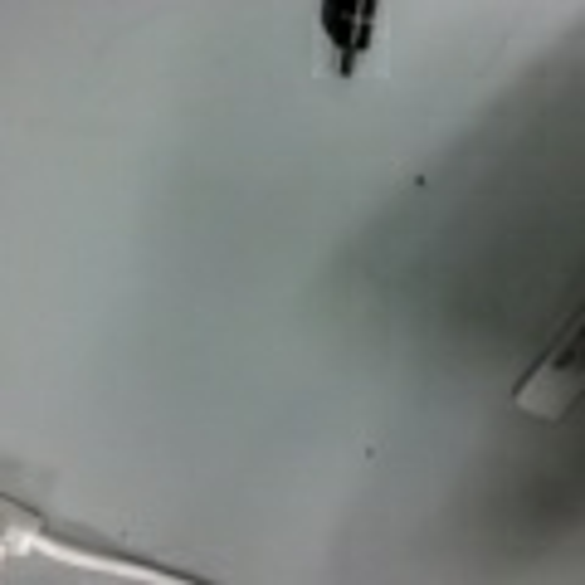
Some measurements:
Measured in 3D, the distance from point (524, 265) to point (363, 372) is 3.0 inches.
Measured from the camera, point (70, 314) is 11.4 inches away.
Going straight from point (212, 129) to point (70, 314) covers 3.7 inches.
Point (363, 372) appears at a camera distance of 11.8 inches.
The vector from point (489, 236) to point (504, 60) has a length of 2.4 inches.
